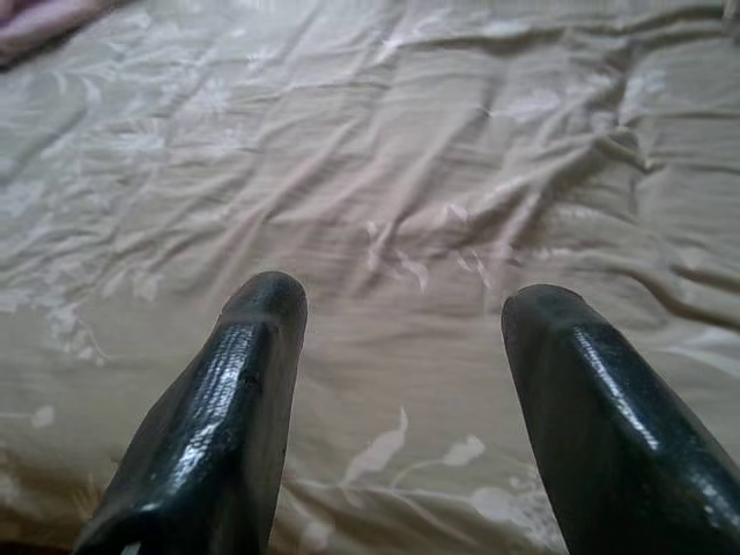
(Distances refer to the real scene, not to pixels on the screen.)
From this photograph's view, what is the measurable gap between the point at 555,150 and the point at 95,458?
0.527 m

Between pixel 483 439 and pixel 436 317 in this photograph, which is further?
pixel 436 317

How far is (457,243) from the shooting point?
0.450 meters

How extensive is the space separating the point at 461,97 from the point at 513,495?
1.456ft

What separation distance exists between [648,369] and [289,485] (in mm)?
347

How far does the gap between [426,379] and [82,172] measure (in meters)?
0.526

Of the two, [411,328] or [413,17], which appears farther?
[413,17]

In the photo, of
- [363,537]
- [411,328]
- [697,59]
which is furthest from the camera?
[697,59]

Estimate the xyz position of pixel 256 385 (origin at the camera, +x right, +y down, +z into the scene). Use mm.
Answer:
(-15, 15, 63)

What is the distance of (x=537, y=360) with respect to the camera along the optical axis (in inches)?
3.38

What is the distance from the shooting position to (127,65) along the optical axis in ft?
2.449

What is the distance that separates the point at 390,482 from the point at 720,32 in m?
0.620

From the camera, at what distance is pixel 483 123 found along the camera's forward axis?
540mm

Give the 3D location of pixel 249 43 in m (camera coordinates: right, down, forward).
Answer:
(-0.182, -0.355, 0.720)

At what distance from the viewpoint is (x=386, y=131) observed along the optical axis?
1.830ft

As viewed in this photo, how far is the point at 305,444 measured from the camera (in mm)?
373

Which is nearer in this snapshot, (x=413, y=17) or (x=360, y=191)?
(x=360, y=191)

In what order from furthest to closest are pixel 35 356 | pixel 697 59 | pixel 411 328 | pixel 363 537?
pixel 697 59 > pixel 35 356 > pixel 411 328 > pixel 363 537

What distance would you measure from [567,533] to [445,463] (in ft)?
0.942

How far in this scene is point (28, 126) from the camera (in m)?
0.692

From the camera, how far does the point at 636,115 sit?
1.672 feet

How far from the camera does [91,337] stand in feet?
1.539

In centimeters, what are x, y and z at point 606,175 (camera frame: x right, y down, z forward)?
(24.1, -10.0, 46.9)
